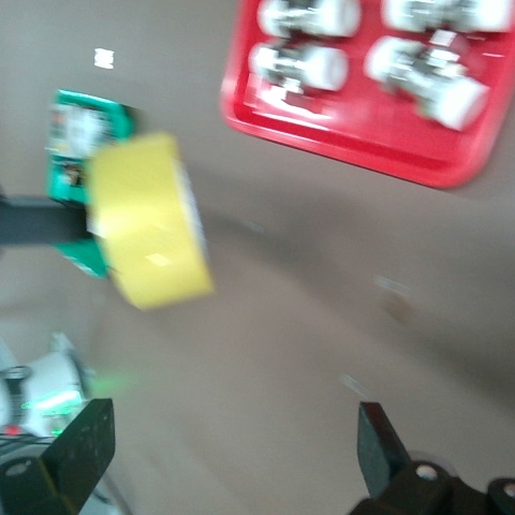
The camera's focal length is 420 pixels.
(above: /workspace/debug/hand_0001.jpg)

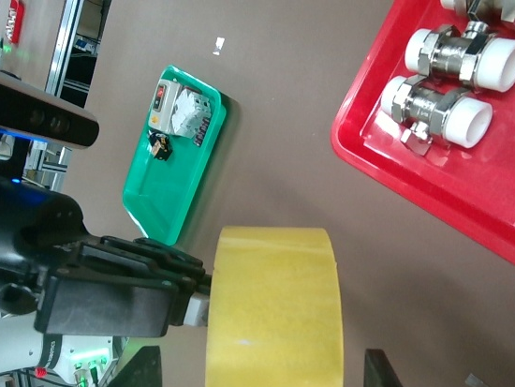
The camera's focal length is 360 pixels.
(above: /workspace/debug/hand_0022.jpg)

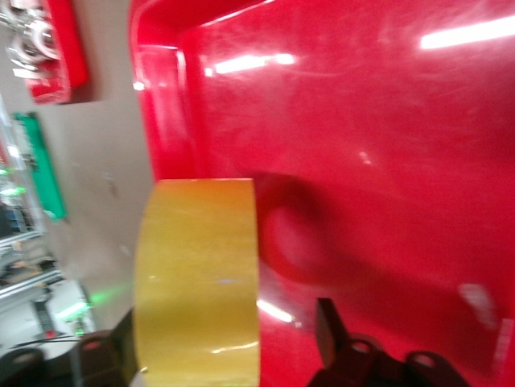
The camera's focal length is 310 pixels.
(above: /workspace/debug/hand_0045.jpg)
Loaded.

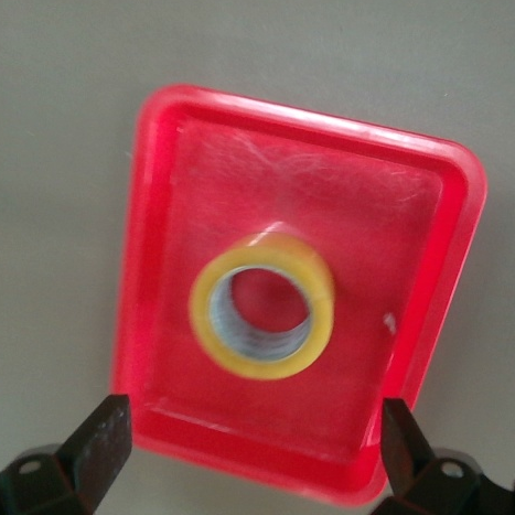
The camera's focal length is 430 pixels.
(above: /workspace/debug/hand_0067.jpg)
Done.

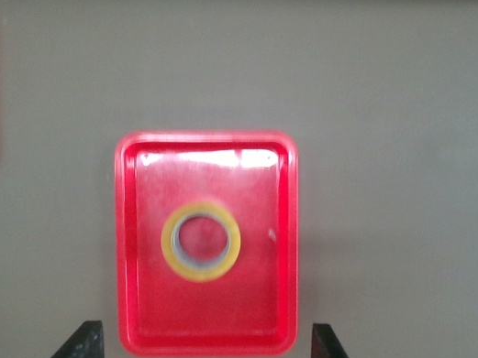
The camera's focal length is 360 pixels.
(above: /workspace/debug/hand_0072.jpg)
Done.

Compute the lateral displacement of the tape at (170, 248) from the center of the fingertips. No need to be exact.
8 cm left
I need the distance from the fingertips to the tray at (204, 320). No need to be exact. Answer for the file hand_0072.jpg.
41 cm
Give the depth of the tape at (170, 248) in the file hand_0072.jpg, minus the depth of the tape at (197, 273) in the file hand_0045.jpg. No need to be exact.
38 cm
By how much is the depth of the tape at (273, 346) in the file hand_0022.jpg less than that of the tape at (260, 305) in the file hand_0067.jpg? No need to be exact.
26 cm
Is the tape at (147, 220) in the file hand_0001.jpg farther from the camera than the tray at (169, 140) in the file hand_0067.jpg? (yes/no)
No
